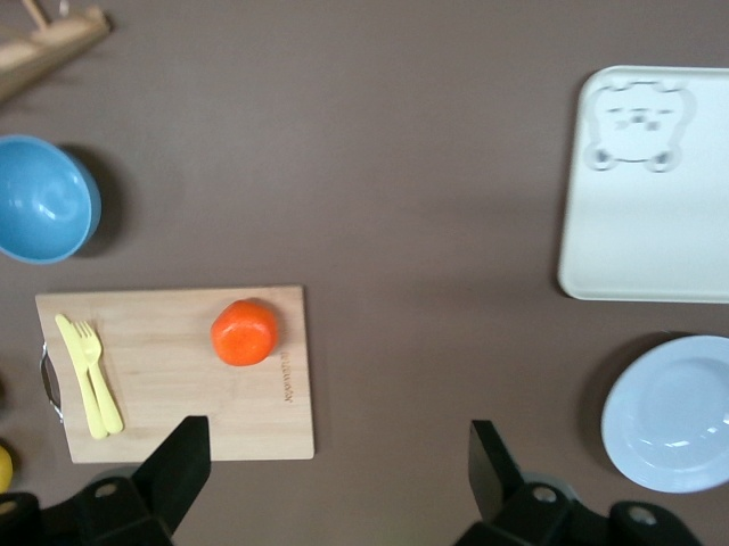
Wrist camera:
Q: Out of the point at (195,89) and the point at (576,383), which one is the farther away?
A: the point at (576,383)
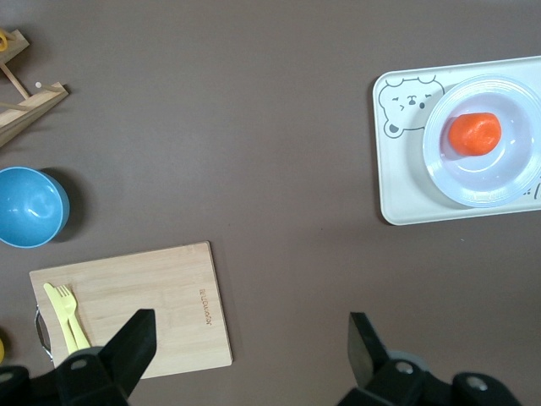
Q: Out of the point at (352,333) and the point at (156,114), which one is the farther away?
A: the point at (156,114)
